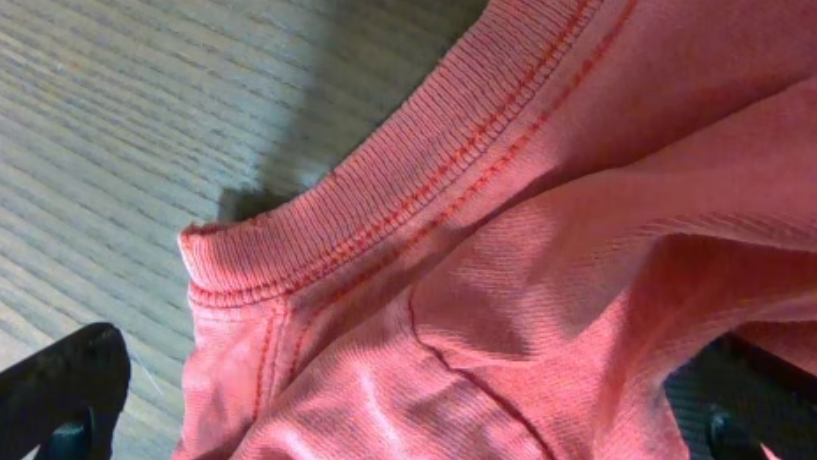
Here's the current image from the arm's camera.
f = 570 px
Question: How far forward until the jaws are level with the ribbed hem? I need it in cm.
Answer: Close to 2.8 cm.

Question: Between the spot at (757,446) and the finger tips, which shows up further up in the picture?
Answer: In the picture, the finger tips appear further up.

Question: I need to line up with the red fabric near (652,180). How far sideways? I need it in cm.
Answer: My estimate is 4.4 cm to the right.

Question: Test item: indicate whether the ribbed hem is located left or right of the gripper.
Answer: Easy: left.

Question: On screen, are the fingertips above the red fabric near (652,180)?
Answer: No.

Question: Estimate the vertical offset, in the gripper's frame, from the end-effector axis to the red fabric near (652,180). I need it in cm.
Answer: Move 2.5 cm up.

